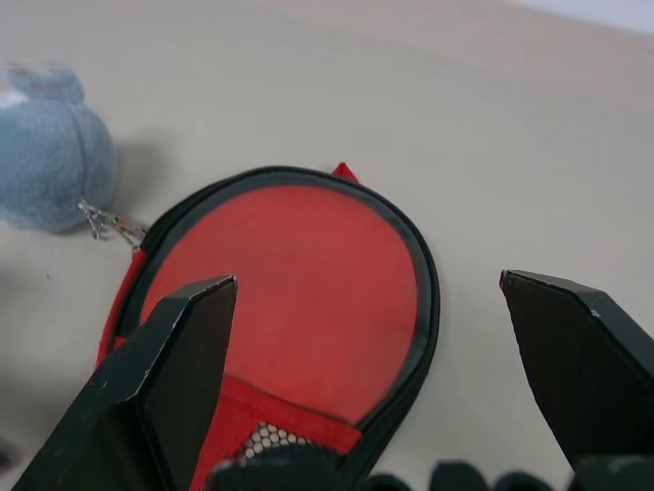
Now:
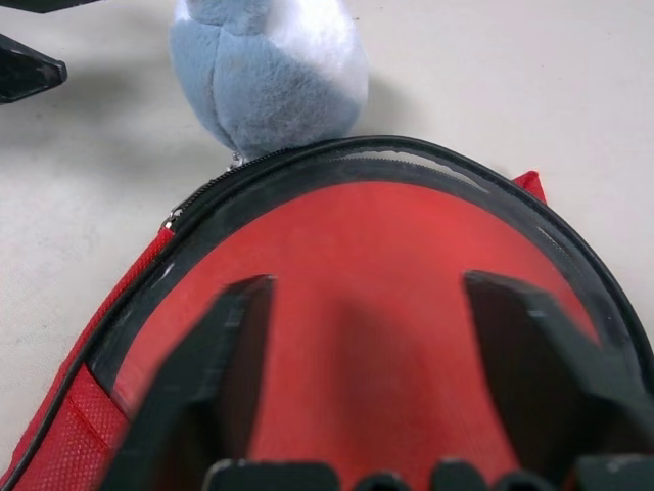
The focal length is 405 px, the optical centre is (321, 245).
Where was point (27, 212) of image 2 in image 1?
out of view
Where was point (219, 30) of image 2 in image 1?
out of view
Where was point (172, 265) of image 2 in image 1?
moved
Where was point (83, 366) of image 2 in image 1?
moved
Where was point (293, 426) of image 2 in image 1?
out of view
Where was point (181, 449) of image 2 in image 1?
on the gripper
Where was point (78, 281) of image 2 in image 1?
out of view
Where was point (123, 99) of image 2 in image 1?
out of view
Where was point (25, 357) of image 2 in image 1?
out of view
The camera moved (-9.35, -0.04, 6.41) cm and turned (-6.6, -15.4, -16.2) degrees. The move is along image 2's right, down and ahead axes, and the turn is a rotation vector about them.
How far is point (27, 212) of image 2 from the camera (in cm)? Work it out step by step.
Match in image 1: out of view, so can't triangulate
Depth by eye ≈ 17.4 cm
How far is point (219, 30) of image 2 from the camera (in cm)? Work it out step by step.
Match in image 1: out of view, so can't triangulate
Depth by eye ≈ 13.1 cm
